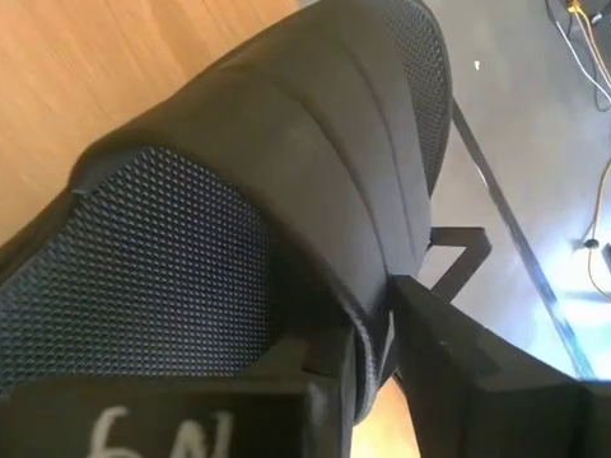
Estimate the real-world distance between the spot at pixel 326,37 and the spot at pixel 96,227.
6.8 centimetres
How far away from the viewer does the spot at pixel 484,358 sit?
6.0 centimetres
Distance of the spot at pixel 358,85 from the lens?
9.9 centimetres
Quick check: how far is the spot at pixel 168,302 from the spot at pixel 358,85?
6.9 centimetres
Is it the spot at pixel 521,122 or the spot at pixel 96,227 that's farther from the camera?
the spot at pixel 521,122
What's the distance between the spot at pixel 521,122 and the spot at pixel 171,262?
237.8 centimetres
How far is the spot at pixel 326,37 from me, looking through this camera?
9.9 centimetres
